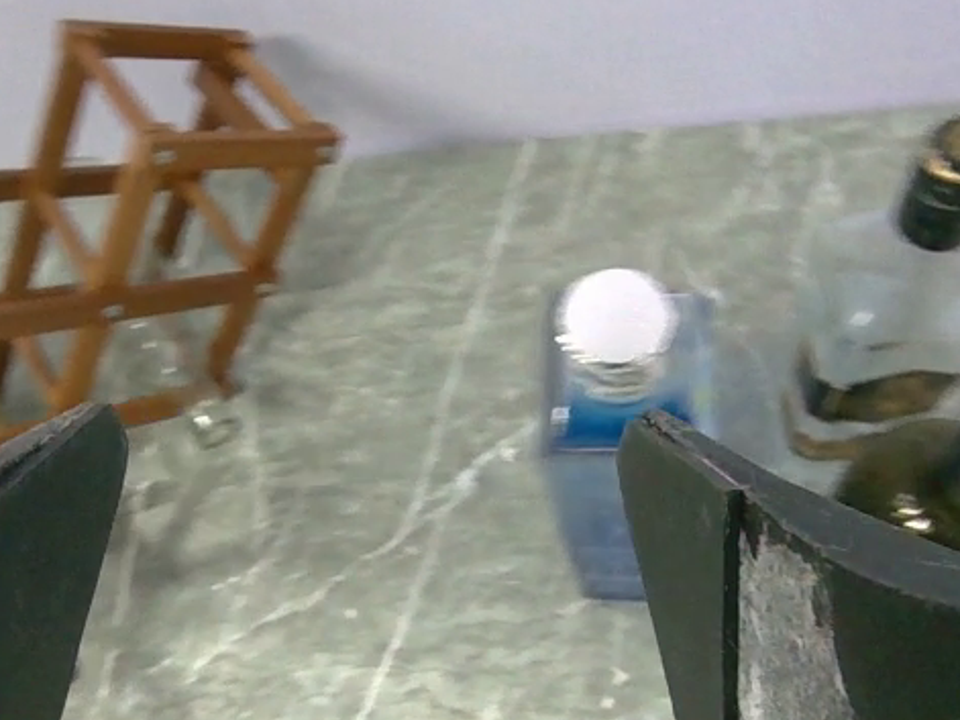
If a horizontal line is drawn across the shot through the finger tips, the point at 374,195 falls above it.
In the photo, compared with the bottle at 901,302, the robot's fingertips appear lower.
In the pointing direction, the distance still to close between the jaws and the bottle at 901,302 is 6.0 inches.
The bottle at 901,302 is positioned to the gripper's right.
